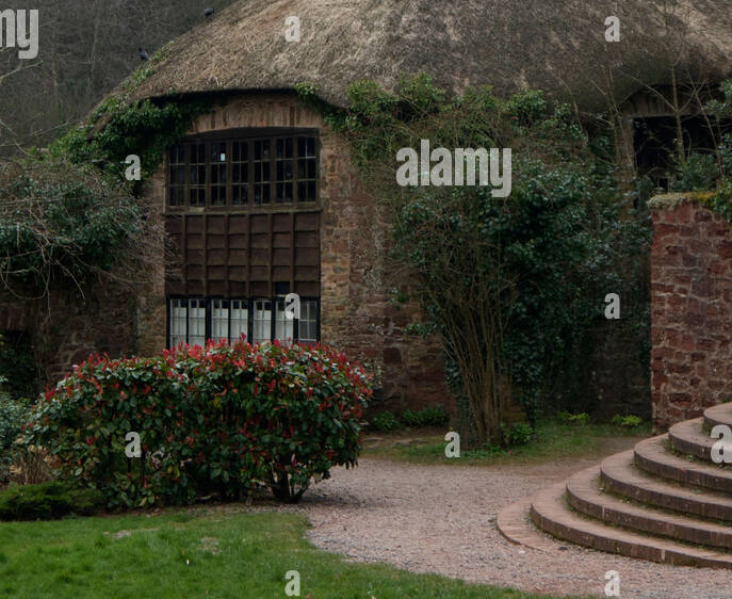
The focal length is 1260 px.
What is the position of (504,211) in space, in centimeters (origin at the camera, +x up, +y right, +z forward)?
(103, 162, 1469)

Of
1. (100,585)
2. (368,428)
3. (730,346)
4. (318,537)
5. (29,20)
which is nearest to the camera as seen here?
(100,585)

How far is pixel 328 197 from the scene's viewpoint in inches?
697

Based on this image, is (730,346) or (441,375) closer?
(730,346)

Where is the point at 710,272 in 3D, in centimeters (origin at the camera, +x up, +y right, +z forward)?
(30, 389, 1409)

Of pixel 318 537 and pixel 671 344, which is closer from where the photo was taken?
pixel 318 537

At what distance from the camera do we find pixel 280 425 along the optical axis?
36.2 feet

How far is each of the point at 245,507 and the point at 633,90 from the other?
32.6ft

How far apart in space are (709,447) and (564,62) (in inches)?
363

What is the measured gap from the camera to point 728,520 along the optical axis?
9016 mm

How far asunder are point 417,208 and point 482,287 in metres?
1.24

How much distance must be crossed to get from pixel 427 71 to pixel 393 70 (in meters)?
0.47

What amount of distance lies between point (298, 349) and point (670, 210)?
5404 mm

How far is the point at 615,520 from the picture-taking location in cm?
964

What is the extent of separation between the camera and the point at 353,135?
56.4 feet

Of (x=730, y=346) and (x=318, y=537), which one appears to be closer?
(x=318, y=537)

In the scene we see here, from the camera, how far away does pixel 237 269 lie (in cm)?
1905

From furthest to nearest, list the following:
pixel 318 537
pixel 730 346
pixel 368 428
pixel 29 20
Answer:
pixel 29 20, pixel 368 428, pixel 730 346, pixel 318 537

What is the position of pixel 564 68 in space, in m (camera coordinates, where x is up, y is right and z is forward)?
(3.32, 2.85, 17.93)

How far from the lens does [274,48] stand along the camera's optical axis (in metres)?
18.6

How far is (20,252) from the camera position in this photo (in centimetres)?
1852

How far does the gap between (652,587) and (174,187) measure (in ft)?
44.2

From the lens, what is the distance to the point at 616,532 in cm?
944
